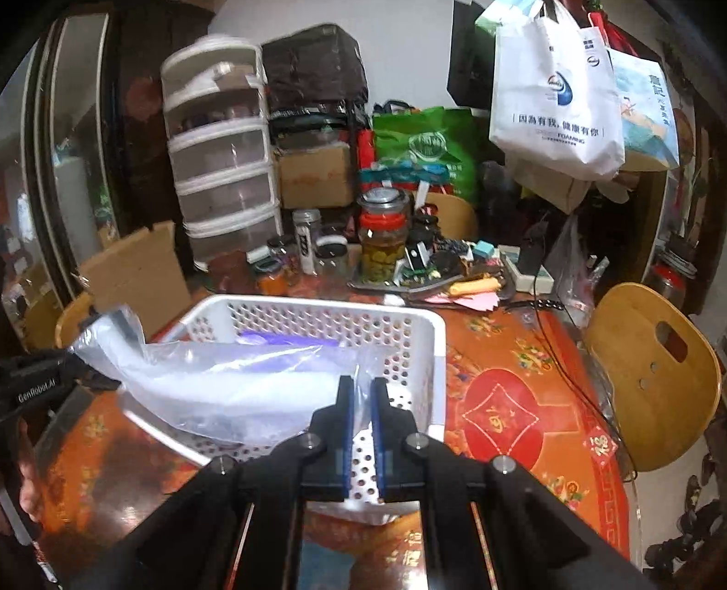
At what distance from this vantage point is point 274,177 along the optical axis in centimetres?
59.9

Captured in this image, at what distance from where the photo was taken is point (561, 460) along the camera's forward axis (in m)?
0.230

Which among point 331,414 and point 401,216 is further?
point 401,216

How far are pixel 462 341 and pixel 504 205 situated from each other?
2.453 feet

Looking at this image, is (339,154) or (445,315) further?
(339,154)

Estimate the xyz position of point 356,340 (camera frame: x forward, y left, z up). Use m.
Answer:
(0.331, 0.008, -0.054)

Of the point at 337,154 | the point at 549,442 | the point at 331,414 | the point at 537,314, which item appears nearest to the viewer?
the point at 331,414

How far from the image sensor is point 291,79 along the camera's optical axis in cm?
75.4

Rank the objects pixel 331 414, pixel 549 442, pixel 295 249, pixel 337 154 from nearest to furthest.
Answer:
pixel 331 414
pixel 549 442
pixel 295 249
pixel 337 154

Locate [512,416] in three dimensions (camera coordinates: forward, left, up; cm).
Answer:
(30.0, -19.1, -15.3)

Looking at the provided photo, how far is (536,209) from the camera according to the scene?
83.1 cm

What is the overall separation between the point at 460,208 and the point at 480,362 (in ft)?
2.059

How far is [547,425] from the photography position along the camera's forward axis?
277 mm

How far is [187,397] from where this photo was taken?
0.117 m

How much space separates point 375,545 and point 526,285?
551mm

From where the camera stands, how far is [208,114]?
0.487 m

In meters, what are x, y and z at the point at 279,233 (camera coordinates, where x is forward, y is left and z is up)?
(0.650, 0.201, 0.149)

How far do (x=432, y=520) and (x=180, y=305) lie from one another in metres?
0.646

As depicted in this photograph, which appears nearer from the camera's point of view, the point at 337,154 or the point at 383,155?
the point at 337,154

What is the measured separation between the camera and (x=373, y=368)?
119 millimetres

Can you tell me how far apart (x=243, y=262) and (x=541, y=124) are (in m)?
0.654

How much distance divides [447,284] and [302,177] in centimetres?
65.9

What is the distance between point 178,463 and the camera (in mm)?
253
